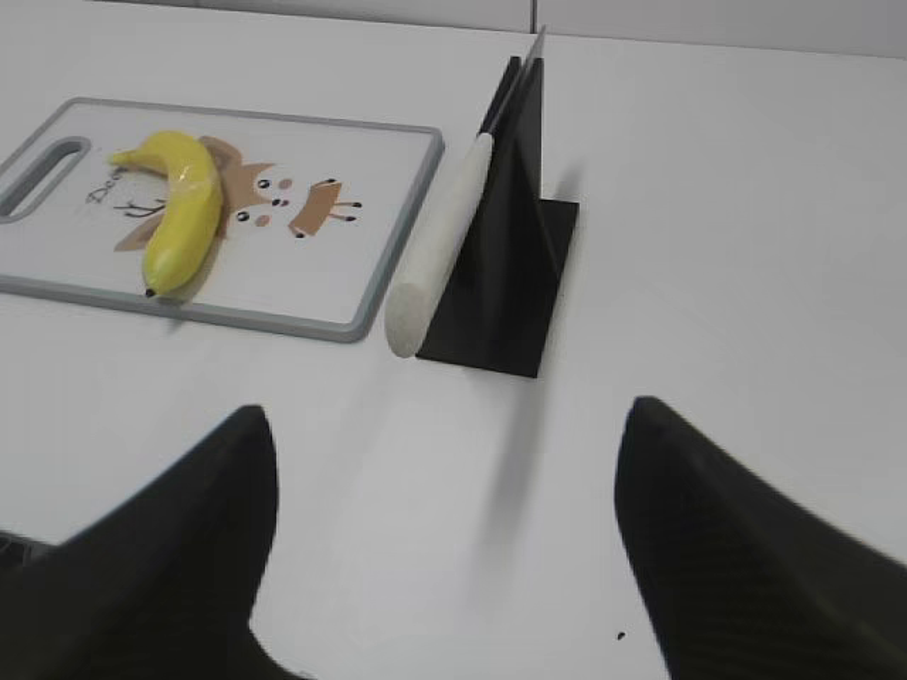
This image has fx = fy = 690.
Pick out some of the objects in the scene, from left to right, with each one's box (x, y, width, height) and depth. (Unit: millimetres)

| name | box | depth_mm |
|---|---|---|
| white cutting board | [0, 99, 444, 242] | 538 |
| yellow banana | [108, 130, 114, 168] | 460 |
| knife with white handle | [384, 27, 162, 331] | 274 |

